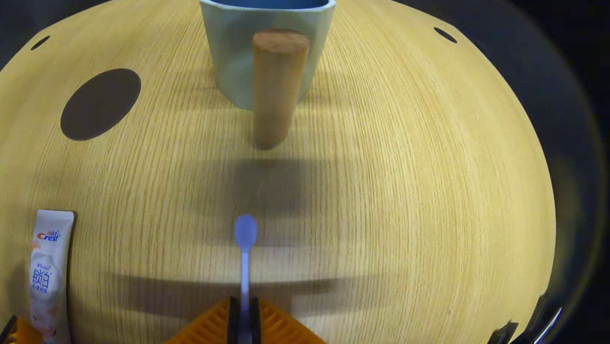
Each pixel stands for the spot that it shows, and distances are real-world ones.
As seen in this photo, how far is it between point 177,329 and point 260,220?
0.100 meters

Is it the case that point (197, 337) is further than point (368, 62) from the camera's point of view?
No

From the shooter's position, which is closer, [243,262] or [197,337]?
[197,337]

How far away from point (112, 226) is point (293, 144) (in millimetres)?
144

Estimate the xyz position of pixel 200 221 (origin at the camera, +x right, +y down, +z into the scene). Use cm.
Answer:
(-6.5, 3.5, 13.6)

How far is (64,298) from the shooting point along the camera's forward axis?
0.083 m

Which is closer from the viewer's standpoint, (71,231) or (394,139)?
(71,231)

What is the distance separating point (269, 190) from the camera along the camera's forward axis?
15.4 centimetres

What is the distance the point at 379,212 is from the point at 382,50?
217 millimetres

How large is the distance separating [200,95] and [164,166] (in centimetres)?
7.3

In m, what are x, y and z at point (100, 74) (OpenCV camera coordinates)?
(-0.200, -0.129, 0.165)

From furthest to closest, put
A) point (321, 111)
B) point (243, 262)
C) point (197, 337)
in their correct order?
point (321, 111) → point (243, 262) → point (197, 337)

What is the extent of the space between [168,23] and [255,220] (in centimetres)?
29.0

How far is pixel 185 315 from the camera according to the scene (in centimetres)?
11.1

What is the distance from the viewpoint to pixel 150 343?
0.095 m

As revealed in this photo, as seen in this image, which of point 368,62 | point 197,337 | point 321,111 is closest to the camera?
point 197,337

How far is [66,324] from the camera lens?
7.3cm

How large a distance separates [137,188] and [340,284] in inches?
6.15

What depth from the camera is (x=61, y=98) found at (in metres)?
0.145

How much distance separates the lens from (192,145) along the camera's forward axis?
6.09 inches

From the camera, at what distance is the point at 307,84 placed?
0.564ft

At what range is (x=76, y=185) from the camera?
0.122 metres

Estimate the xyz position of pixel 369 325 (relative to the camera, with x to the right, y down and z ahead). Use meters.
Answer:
(0.054, 0.115, 0.132)
